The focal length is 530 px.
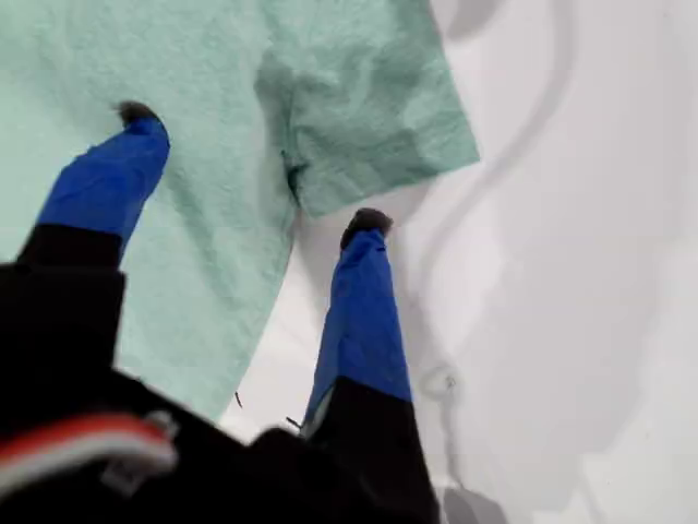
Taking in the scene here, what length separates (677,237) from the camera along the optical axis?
0.750ft

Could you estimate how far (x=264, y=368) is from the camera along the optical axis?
1.017 ft

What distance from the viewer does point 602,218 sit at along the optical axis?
9.23 inches

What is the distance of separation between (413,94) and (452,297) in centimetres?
9.8

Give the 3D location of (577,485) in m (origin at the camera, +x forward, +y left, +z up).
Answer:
(0.277, -0.119, -0.114)

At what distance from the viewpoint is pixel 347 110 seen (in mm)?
234

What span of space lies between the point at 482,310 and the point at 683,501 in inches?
5.39

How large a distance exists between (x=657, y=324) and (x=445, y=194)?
0.363ft

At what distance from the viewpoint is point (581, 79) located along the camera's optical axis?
0.726ft

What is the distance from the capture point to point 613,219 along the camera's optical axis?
0.766ft

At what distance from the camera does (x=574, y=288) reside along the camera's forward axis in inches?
9.71

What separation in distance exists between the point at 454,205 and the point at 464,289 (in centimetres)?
4.2

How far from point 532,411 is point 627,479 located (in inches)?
2.25

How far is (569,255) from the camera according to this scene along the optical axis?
24.3 centimetres

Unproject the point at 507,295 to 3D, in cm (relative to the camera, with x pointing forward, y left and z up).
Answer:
(25.6, -7.7, -1.6)

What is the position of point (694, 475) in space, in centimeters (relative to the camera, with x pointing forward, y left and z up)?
(25.9, -16.7, -10.2)

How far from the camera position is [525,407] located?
0.889 feet

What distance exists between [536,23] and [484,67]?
0.025 m
